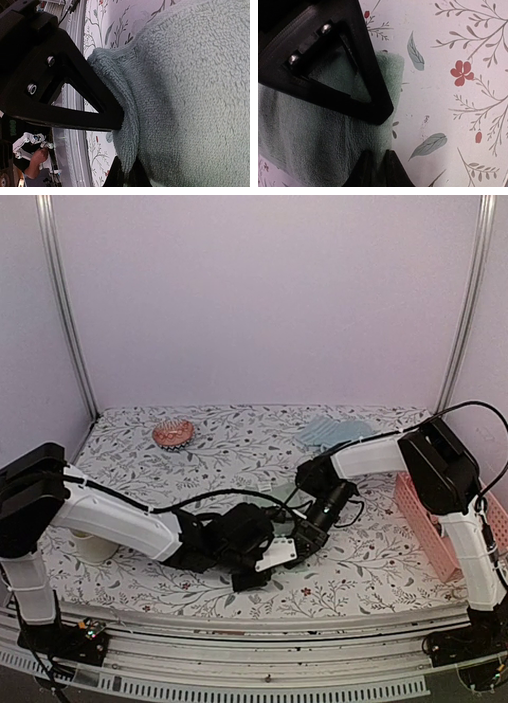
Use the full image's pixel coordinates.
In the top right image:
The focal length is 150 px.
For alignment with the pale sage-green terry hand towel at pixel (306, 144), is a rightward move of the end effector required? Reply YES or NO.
NO.

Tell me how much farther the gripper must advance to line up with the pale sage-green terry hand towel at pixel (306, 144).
The approach-axis offset between the TCP and the pale sage-green terry hand towel at pixel (306, 144) is 1.1cm.

